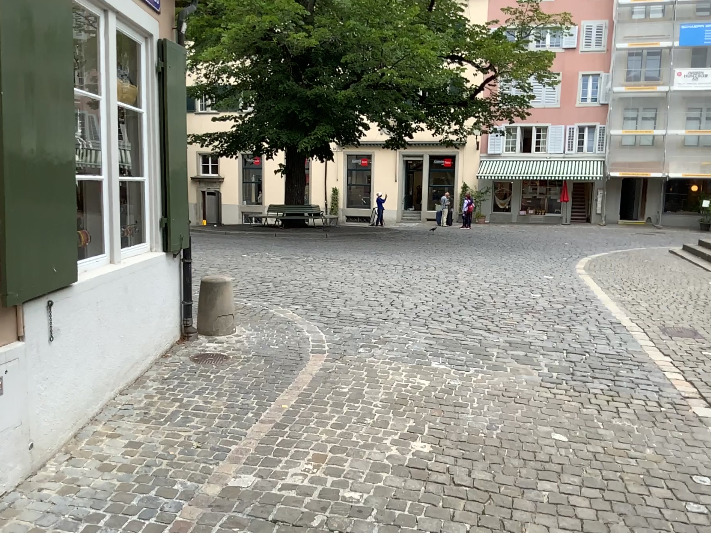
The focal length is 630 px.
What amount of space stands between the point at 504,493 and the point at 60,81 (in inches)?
110

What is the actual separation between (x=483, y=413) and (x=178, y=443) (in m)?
1.92

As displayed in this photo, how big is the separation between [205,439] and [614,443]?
2.35 m

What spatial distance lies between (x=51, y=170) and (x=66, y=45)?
0.58 m

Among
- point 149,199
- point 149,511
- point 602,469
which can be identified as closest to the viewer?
point 149,511

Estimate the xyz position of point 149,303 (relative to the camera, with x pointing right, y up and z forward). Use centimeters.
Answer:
(-143, -26, 436)

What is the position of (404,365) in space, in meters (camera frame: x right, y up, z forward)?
(0.38, -0.78, 4.96)

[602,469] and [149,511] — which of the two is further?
[602,469]

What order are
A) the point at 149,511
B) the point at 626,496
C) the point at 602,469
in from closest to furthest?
the point at 149,511, the point at 626,496, the point at 602,469

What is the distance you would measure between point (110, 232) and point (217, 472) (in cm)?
174

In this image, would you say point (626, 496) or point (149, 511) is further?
point (626, 496)

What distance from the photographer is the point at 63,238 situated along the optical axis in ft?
9.94

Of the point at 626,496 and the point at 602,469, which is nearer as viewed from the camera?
the point at 626,496

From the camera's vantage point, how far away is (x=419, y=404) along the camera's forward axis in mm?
4166

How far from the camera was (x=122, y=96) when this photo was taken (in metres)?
3.96

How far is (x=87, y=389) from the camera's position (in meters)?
3.35

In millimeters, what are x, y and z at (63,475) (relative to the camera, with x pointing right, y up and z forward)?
(-1325, -947, 2853)

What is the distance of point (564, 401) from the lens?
4.40 metres

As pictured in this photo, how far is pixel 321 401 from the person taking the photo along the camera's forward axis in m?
4.09

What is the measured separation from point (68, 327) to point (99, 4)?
1.78 m

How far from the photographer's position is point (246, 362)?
15.5ft

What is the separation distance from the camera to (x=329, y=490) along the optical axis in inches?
116

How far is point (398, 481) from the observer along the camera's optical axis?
3.06 m
